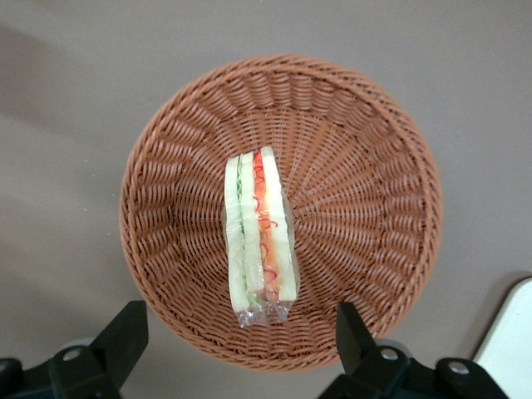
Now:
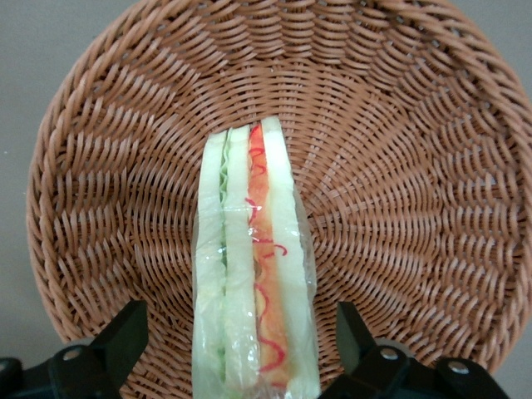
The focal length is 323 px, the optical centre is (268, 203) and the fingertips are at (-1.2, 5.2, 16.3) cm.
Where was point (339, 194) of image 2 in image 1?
[313, 193]
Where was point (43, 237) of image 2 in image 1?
[130, 226]
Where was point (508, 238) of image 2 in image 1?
[418, 215]
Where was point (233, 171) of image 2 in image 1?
[245, 181]
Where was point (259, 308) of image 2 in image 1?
[263, 254]
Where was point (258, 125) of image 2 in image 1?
[259, 152]
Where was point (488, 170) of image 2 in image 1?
[404, 173]
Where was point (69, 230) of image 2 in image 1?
[143, 223]
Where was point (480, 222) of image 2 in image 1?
[404, 206]
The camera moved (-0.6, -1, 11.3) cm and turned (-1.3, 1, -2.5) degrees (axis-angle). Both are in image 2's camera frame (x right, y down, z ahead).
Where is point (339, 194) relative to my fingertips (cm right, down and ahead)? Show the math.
In image 1: (313, 193)
Lens distortion: small
With the camera's turn undone = (313, 193) rotated by (1.3, -1, 2.5) degrees = (308, 188)
Shift in x = 308 - 339 = -31 px
Pixels from centre = 308 - 268 = 40 px
Depth = (focal length × move right - pixels from centre × move ahead) / shift = (323 × (-0.6) - 40 × 11.3) / (-31) = (-193.8 - 452) / (-31) = -645.8 / (-31) = 20.8 cm
Right of the camera = (x - centre x) × depth / focal length = (339 - 268) × 20.8 / 323 = 4.6 cm
Down from the camera = (y - centre y) × depth / focal length = (194 - 203) × 20.8 / 323 = -0.6 cm
From the fingertips = (right, down, depth) - fingertips = (4.6, -0.6, 20.8) - (-1.2, 5.2, 16.3) = (5.8, -5.8, 4.5) cm
Would the fingertips close on that exact spot? no
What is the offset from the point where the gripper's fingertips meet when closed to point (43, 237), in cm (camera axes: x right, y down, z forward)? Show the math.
In image 1: (130, 226)
Lens distortion: small
With the camera's turn undone = (130, 226) rotated by (1.3, -1, 2.5) degrees = (123, 213)
Shift in x = 123 - 43 = 80 px
Pixels from centre = 123 - 268 = -145 px
Depth = (focal length × move right - pixels from centre × move ahead) / shift = (323 × (-0.6) - (-145) × 11.3) / 80 = (-193.8 - (-1638.5)) / 80 = 1444.7 / 80 = 18.1 cm
Right of the camera = (x - centre x) × depth / focal length = (43 - 268) × 18.1 / 323 = -12.6 cm
Down from the camera = (y - centre y) × depth / focal length = (237 - 203) × 18.1 / 323 = 1.9 cm
From the fingertips = (right, down, depth) - fingertips = (-12.6, 1.9, 18.1) - (-1.2, 5.2, 16.3) = (-11.4, -3.3, 1.8) cm
Would the fingertips close on that exact spot? no
